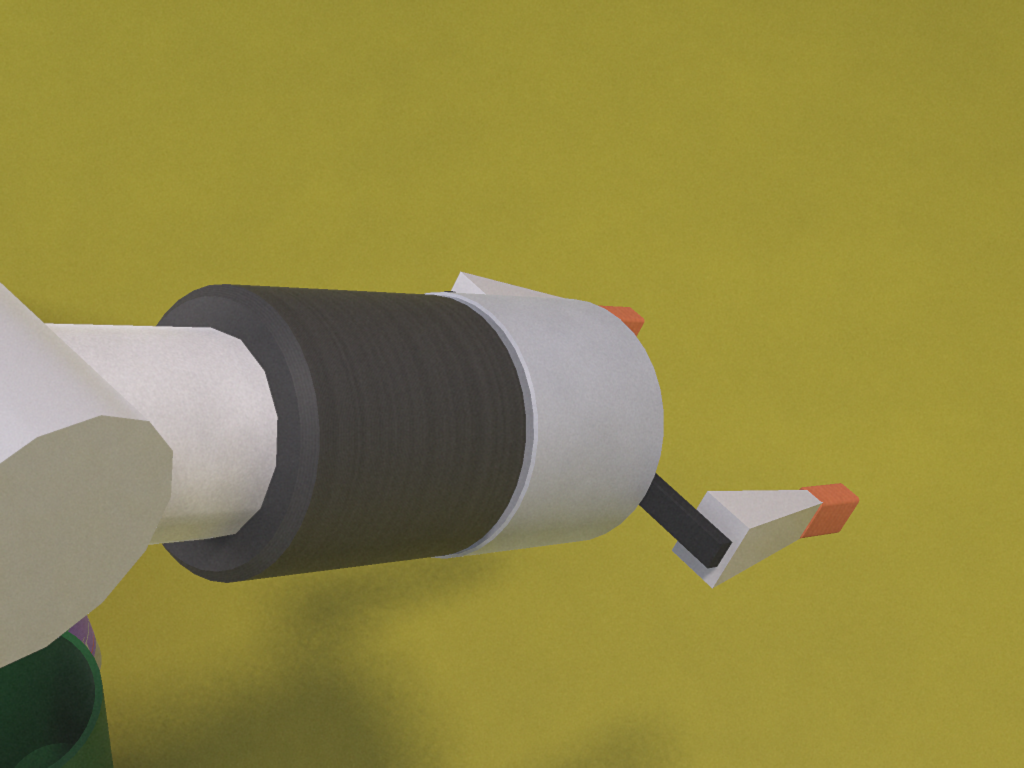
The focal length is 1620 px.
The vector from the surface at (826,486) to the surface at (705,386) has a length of 13.1 inches.
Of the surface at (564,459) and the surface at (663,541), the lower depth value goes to the surface at (564,459).
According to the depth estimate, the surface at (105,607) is 30.1 inches from the camera.
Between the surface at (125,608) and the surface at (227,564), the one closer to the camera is the surface at (227,564).
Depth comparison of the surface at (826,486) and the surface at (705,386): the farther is the surface at (705,386).
